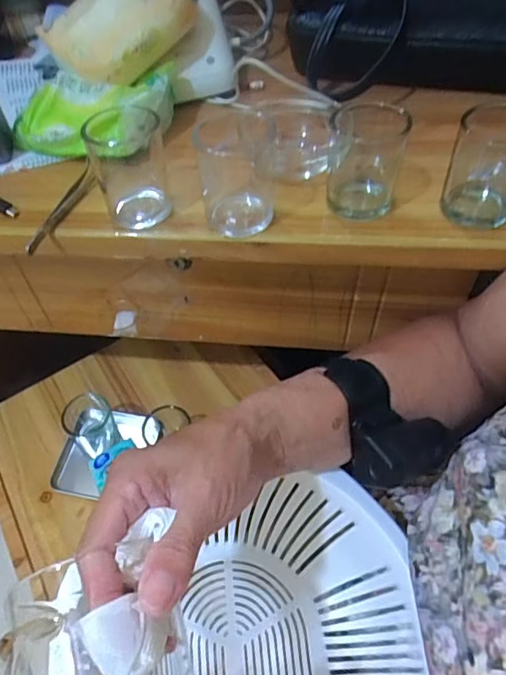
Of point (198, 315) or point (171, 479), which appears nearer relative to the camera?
point (171, 479)

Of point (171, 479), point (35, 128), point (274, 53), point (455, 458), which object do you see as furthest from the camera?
point (274, 53)

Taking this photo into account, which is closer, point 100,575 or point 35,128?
point 100,575

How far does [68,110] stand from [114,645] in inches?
16.01

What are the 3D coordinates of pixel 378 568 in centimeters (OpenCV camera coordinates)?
(9.1, 17.1, 38.7)

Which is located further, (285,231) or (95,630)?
(285,231)

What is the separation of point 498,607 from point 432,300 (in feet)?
0.76

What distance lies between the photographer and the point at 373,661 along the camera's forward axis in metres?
0.39

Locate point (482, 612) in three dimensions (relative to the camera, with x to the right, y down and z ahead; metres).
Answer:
(0.124, 0.149, 0.290)

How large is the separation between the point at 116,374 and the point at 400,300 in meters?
0.37

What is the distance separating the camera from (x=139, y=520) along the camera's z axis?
25.7 centimetres

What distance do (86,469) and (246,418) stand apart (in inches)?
12.91

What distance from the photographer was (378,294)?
435 millimetres

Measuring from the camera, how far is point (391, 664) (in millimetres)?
378

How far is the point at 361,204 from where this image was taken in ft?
1.21

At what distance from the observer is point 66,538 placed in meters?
0.52

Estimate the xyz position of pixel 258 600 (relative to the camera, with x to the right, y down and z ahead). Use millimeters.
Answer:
(3, 216, 422)

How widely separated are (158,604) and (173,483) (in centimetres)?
5.8

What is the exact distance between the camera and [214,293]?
17.91 inches

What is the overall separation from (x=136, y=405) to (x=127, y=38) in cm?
40.3

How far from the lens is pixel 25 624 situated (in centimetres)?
21.0

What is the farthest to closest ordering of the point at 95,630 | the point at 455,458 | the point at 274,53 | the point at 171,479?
1. the point at 274,53
2. the point at 455,458
3. the point at 171,479
4. the point at 95,630

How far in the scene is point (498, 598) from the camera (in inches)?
11.17
